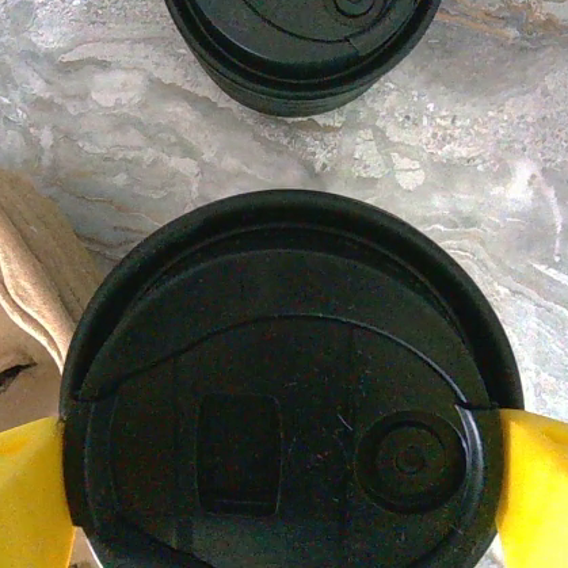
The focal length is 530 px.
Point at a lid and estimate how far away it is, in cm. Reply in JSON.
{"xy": [290, 374], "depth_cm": 8.5}
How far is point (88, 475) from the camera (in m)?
0.085
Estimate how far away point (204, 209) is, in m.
0.099
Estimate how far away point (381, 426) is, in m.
0.085
